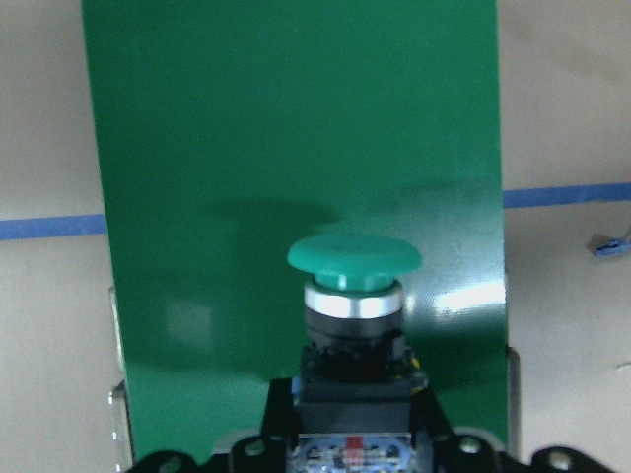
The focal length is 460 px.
**How far does the camera sit from the green button seen at <345, 261> in m?**
About 0.132 meters.

**quick one: wrist camera frame, up or down for the fingers to point at the green button seen at <345, 261>**
Up.

**Compute the lateral displacement of the green button seen at <345, 261> from the center of the fingertips. Report lengths in m.**
Left 0.004 meters.

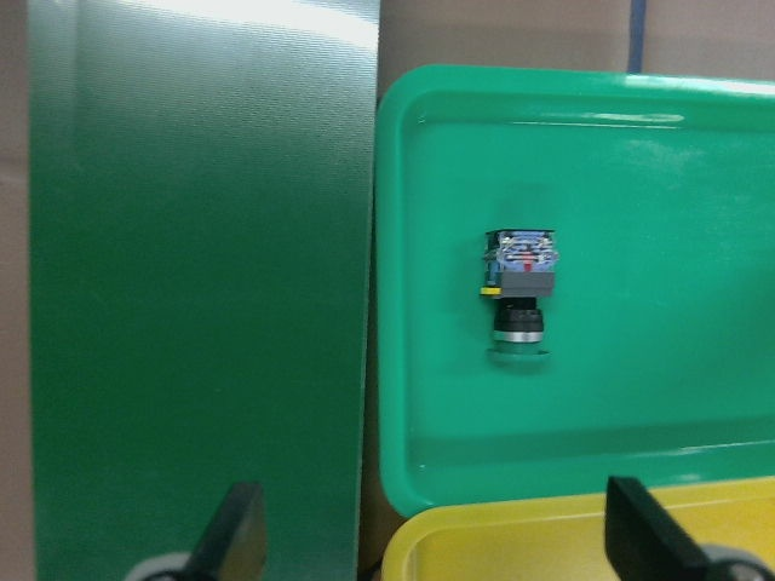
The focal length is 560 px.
**How far does the camera sit from the teal-green tray seen at <647, 170> in m?**
About 0.358 meters.

**quick one: wrist camera frame, up or down for the fingers to point at the teal-green tray seen at <647, 170>**
Up.

**Compute the lateral displacement of the teal-green tray seen at <647, 170> from the center of the fingertips. Report lengths in m.**
Right 0.152 meters.

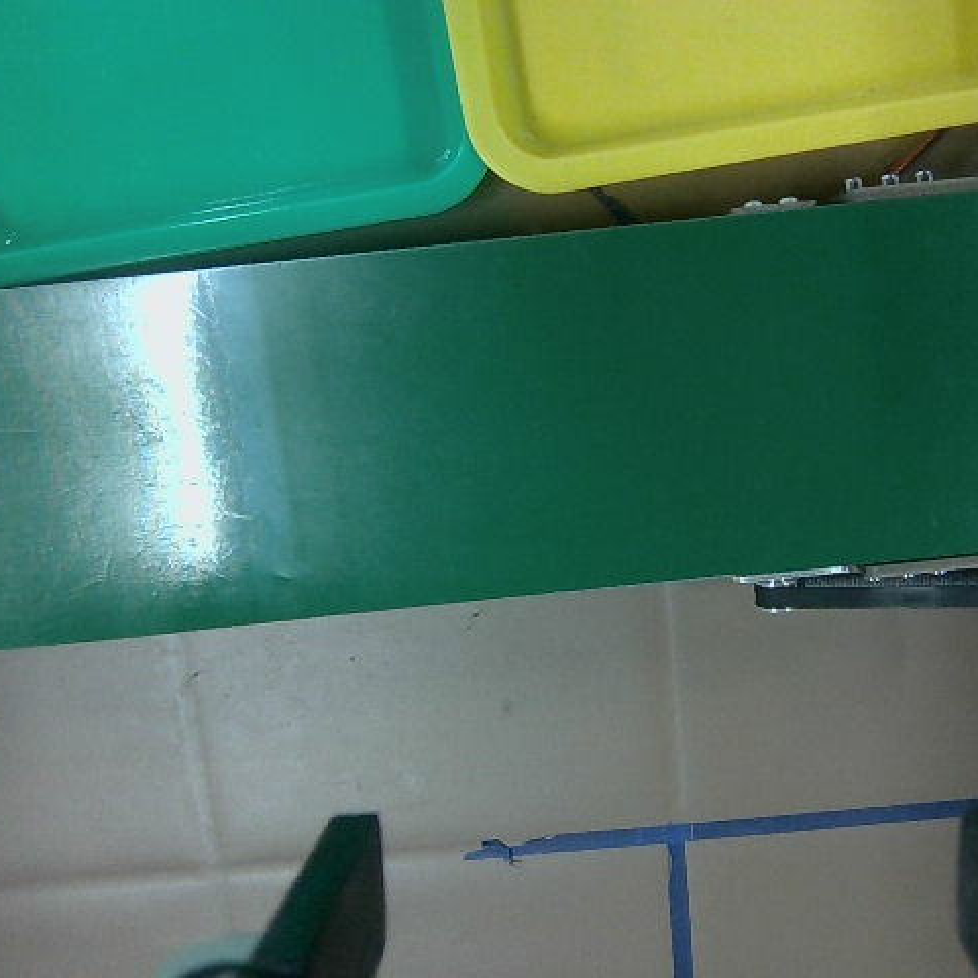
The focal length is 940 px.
**How far does the camera sit from the teal-green tray seen at <117, 133> in m?**
About 0.428 meters.

**quick one: wrist camera frame, up or down for the fingers to point at the teal-green tray seen at <117, 133>**
Up.

**Compute the lateral displacement of the teal-green tray seen at <117, 133> from the center of the fingertips. Report lengths in m.**
Left 0.231 meters.

